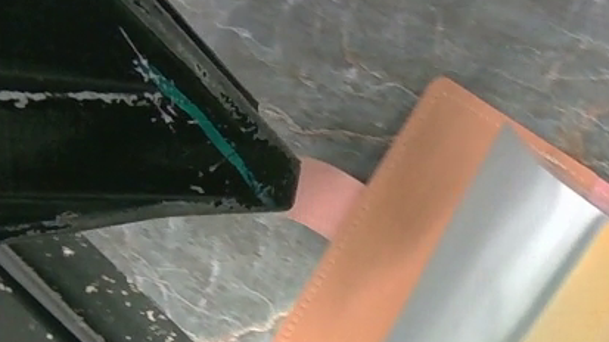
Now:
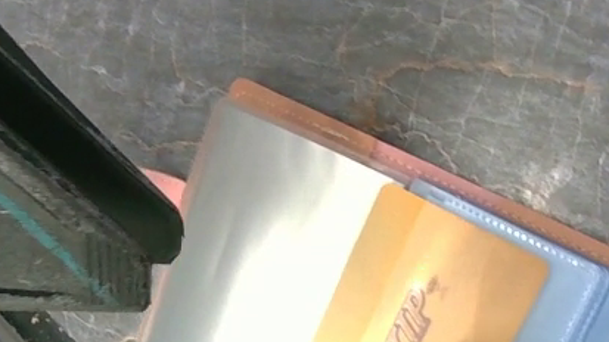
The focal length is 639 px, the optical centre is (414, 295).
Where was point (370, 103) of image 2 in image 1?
[578, 136]
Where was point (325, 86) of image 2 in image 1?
[529, 108]
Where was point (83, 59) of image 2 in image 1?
[219, 16]
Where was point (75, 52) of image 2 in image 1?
[211, 6]
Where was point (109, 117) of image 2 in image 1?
[251, 87]
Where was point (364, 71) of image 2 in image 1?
[576, 103]
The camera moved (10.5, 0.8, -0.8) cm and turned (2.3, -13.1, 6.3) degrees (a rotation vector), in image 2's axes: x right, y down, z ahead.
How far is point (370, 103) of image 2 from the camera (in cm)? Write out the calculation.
Match in image 1: (578, 136)
Lens distortion: small
Corrected for the turn = (578, 136) rotated by (-2.3, 13.1, -6.3) degrees = (724, 124)
Parallax in x = 724 - 370 = 354 px
Pixels from centre = 724 - 414 = 310 px
Depth = (focal length * move right - pixels from centre * move ahead) / parallax = (639 * 10.5 - 310 * (-0.8)) / 354 = (6709.5 - (-248)) / 354 = 6957.5 / 354 = 19.7 cm
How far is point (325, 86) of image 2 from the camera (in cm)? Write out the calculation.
Match in image 1: (529, 108)
Lens distortion: small
Corrected for the turn = (529, 108) rotated by (-2.3, 13.1, -6.3) degrees = (665, 104)
Parallax in x = 665 - 325 = 340 px
Pixels from centre = 665 - 414 = 251 px
Depth = (focal length * move right - pixels from centre * move ahead) / parallax = (639 * 10.5 - 251 * (-0.8)) / 340 = (6709.5 - (-200.8)) / 340 = 6910.3 / 340 = 20.3 cm
